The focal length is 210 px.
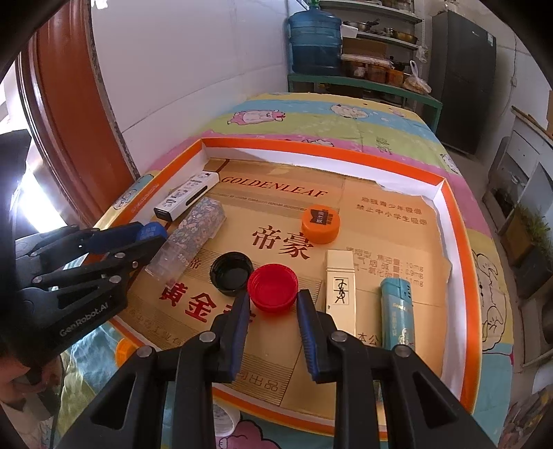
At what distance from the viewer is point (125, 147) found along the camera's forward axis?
23.8cm

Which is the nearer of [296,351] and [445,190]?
[296,351]

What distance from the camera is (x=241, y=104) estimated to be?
477 mm

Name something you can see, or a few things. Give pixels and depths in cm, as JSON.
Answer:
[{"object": "round red plastic cap", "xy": [272, 284], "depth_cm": 12.8}, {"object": "teal cylindrical lighter", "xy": [397, 311], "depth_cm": 11.1}, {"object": "orange round cap", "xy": [319, 222], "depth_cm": 15.5}, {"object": "gold-and-white rectangular lighter case", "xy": [340, 284], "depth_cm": 12.0}, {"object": "upturned black plastic cap", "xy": [230, 272], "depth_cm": 14.9}]

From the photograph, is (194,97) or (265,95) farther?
(265,95)

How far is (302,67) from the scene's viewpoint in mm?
814

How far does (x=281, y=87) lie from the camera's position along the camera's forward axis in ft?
2.610

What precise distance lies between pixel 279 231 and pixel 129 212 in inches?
5.84

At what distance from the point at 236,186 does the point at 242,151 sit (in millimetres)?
58

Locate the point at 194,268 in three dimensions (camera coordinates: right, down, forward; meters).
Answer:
(-0.063, 0.021, 0.157)

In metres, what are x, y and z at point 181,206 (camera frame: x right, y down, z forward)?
(-0.086, -0.032, 0.182)

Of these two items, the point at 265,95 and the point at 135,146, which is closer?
the point at 135,146

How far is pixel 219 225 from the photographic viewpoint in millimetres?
176

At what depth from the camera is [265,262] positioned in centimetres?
15.4

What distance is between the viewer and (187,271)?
0.155 meters

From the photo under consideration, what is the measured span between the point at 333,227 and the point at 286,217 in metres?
0.044

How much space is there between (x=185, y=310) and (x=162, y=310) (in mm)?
19

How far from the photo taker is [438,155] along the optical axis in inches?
10.45
